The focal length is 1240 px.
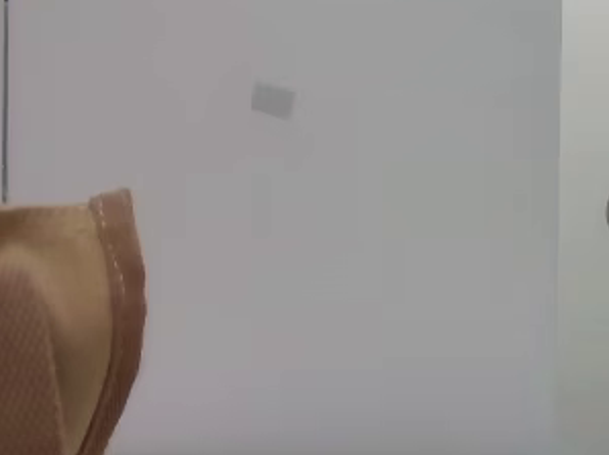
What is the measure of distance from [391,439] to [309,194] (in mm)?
180

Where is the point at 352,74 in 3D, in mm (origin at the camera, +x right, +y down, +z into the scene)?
(33, -105, 849)

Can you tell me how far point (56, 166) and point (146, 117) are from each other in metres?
0.074

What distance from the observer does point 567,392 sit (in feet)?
6.285

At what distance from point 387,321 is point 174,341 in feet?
0.499

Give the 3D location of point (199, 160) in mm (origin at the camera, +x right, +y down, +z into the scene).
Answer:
(-73, -47, 874)

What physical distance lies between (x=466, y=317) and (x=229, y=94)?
225mm

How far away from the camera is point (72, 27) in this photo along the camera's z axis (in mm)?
879

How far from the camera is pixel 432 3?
2.739ft

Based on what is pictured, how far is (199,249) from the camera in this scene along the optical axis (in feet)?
2.884

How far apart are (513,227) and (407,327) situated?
0.101 meters

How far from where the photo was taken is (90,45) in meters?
0.878

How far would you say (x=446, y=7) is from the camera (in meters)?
0.833

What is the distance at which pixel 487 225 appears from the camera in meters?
0.840

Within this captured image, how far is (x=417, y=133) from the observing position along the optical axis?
84.4cm

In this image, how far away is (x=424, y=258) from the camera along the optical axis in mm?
850

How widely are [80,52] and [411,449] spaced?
361mm

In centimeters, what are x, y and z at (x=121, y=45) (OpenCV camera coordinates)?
(-12.7, -12.7, 87.4)
